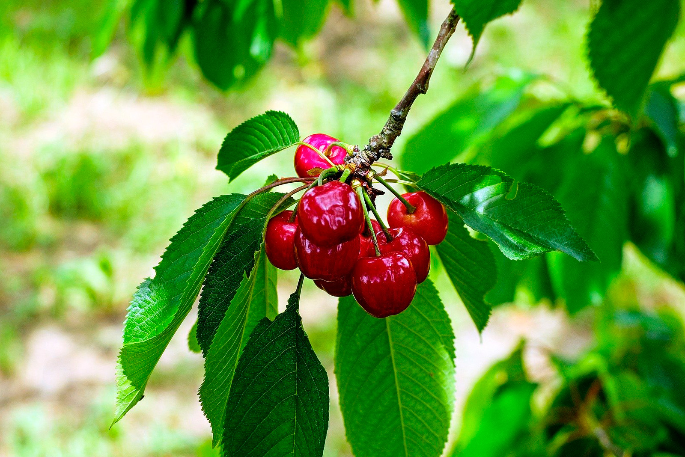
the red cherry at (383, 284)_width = 1 inch
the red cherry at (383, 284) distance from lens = 12 inches
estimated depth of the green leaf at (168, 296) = 13 inches
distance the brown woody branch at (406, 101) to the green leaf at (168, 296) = 4 inches
